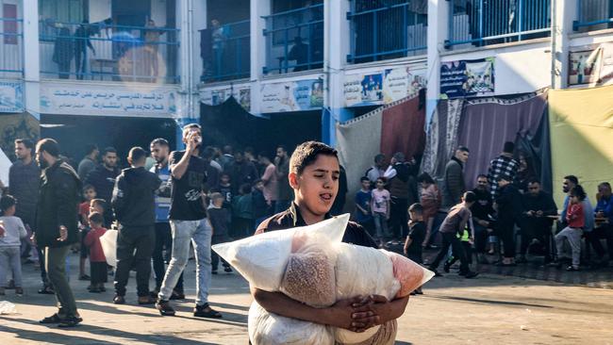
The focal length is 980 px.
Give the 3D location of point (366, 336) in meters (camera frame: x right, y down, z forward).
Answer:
(0.22, 0.60, 3.59)

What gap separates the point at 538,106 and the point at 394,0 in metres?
7.11

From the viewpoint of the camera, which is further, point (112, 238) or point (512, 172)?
point (512, 172)

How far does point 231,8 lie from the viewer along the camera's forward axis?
28.9 meters

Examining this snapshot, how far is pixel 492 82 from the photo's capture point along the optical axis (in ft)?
58.8

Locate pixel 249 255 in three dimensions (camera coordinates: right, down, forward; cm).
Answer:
(-21, 30, 355)

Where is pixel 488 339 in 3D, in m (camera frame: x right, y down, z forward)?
(1.61, 1.48, 8.65)

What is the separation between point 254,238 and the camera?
3.62 metres

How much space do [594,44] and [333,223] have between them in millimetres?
13518

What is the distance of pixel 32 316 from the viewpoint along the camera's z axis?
387 inches

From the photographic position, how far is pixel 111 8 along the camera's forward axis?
28203mm

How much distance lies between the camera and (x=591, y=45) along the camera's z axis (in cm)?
1612

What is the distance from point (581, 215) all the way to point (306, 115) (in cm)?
1107

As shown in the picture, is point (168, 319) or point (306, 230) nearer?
point (306, 230)

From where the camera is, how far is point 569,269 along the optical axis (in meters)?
14.6

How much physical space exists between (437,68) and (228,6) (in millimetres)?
11232

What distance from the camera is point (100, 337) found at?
334 inches

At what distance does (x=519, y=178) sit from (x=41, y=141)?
30.1 feet

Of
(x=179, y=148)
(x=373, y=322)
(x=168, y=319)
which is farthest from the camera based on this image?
(x=179, y=148)

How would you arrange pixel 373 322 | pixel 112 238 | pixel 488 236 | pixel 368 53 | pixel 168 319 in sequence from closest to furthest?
1. pixel 373 322
2. pixel 168 319
3. pixel 112 238
4. pixel 488 236
5. pixel 368 53

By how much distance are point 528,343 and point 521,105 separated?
29.6 ft

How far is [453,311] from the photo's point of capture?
34.1ft

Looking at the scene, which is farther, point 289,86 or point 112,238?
point 289,86
